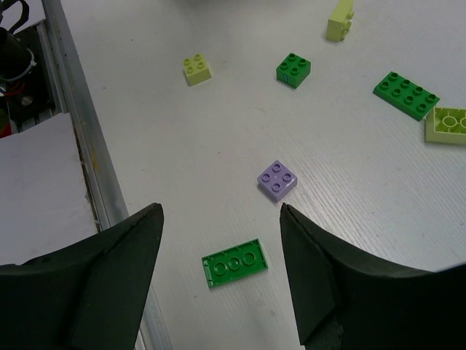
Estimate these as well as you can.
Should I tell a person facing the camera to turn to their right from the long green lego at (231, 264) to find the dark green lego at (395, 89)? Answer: No.
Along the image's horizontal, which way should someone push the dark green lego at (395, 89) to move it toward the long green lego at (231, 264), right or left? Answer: Left.
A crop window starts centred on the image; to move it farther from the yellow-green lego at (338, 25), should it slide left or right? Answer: Left.
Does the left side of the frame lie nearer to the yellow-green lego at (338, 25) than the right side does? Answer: No.
